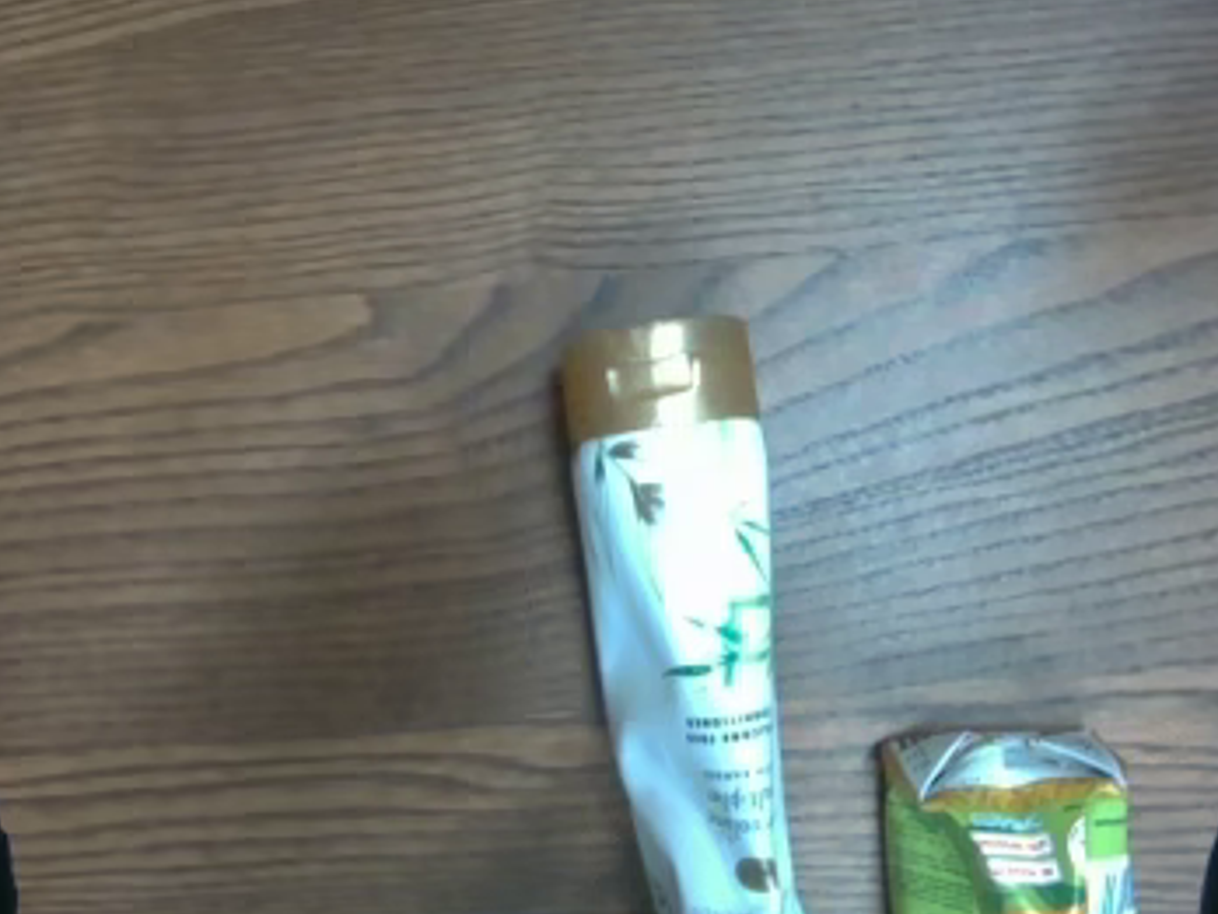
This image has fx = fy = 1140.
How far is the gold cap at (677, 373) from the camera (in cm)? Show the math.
Actual size ≈ 4.5 cm
Edge pixels: (566, 391), (749, 362)
Apparent size = √((749 - 566)² + (391 - 362)²) = 185 px
Distance = focal length · actual size / apparent size = 1140 · 4.5 / 185 = 27.7 cm
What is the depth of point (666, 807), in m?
0.264
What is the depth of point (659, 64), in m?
0.319
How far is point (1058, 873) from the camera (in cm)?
25.2
